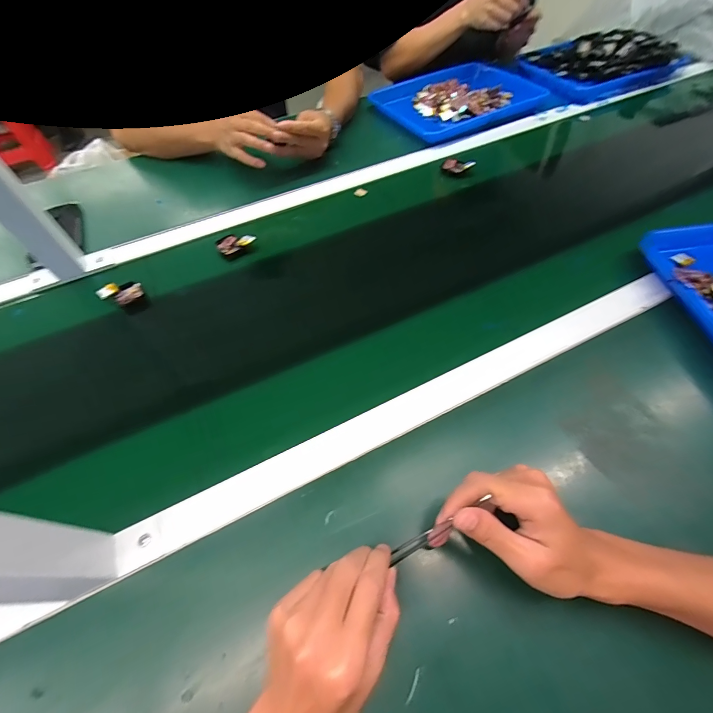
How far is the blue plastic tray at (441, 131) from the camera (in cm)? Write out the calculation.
Opposite edges: (367, 95), (550, 105)
Real span ≈ 41.3 cm
Apparent span = √((550 − 367)² + (105 − 95)²) = 183 px
Focal length ≈ 350 px
Depth = focal length × real span / apparent span = 350 × 41.3 / 183 = 79.0 cm
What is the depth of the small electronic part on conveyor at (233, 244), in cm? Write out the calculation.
Opposite edges: (218, 252), (254, 236)
Real span ≈ 6.3 cm
Apparent span = √((254 − 218)² + (252 − 236)²) = 39 px
Depth = focal length × real span / apparent span = 350 × 6.3 / 39 = 56.5 cm
